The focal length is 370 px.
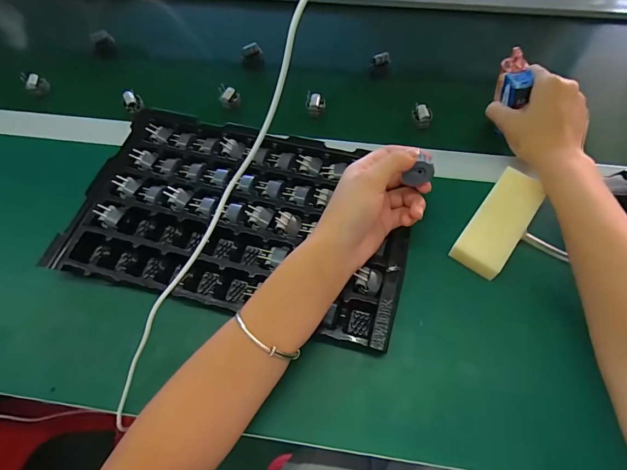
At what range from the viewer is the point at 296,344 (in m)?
0.311

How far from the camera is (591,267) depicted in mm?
301

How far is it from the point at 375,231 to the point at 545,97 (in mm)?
242

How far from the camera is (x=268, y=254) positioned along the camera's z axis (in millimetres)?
388

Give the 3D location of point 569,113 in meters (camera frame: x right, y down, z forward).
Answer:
(0.267, -0.127, 0.372)

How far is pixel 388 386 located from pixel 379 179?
186 millimetres

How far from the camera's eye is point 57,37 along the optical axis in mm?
1582

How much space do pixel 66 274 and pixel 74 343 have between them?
0.070m

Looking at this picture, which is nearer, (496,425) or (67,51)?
(496,425)

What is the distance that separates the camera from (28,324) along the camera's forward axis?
1.248 ft

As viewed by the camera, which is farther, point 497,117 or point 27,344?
point 497,117

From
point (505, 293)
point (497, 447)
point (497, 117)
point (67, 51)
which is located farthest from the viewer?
point (67, 51)

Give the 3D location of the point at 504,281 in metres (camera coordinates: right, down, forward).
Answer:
(0.197, 0.048, 0.370)

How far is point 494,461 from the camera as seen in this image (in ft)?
0.951

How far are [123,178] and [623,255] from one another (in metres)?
0.495

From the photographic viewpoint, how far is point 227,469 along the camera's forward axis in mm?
853

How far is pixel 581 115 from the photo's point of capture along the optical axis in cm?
38.4

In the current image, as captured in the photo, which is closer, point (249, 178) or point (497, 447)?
point (497, 447)

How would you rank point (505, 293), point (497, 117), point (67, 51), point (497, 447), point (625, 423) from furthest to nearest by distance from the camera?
1. point (67, 51)
2. point (497, 117)
3. point (505, 293)
4. point (497, 447)
5. point (625, 423)

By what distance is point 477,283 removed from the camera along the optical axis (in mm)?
372

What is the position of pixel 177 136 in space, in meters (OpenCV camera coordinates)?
(-0.164, -0.121, 0.462)

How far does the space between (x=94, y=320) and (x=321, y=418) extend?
0.248 metres

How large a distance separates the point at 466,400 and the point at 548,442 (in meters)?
0.065
